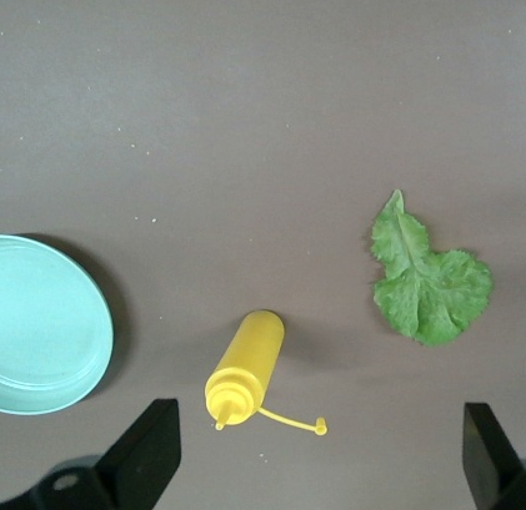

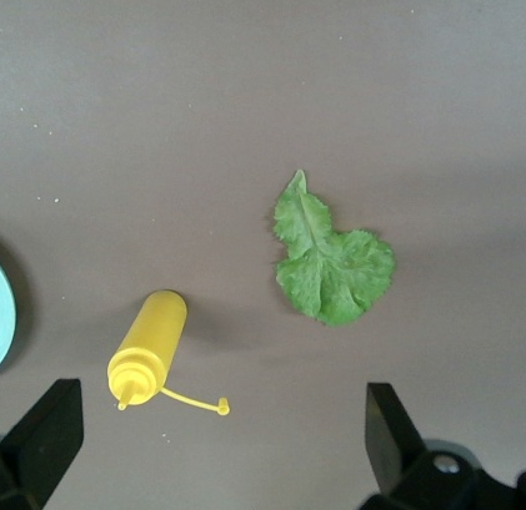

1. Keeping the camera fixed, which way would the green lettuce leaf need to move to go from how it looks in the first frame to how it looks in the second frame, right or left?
left
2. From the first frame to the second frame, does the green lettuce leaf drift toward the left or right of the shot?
left
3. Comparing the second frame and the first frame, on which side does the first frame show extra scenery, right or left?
left
